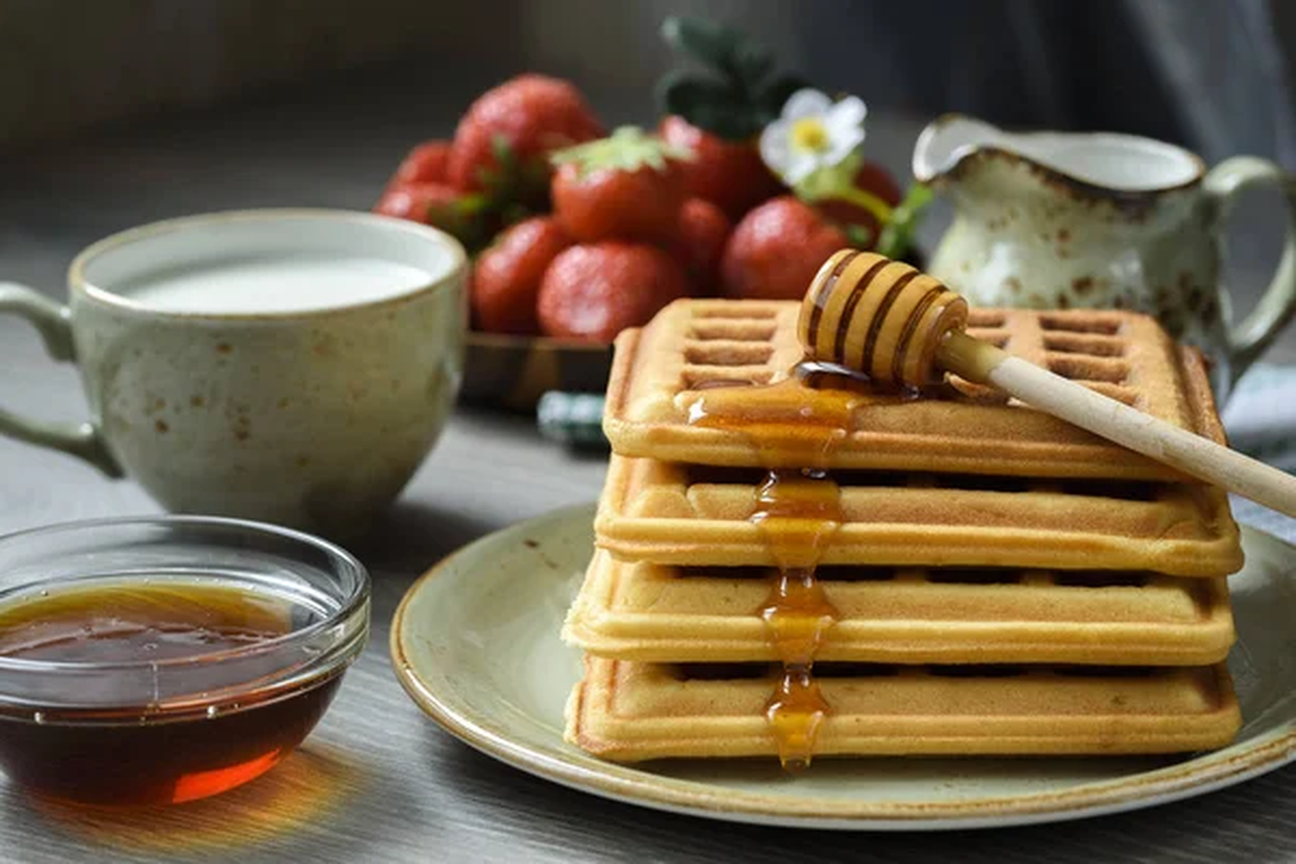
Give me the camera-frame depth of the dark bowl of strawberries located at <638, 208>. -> 74.5 cm
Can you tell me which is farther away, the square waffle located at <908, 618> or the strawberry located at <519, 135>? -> The strawberry
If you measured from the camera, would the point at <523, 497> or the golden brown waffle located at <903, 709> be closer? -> The golden brown waffle located at <903, 709>
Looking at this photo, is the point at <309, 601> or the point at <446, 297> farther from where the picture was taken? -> The point at <446, 297>
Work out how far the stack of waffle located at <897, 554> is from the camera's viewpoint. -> 52.4 cm
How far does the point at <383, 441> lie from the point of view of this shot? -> 64.7 cm
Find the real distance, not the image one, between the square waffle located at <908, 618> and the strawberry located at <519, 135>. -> 30.3 cm
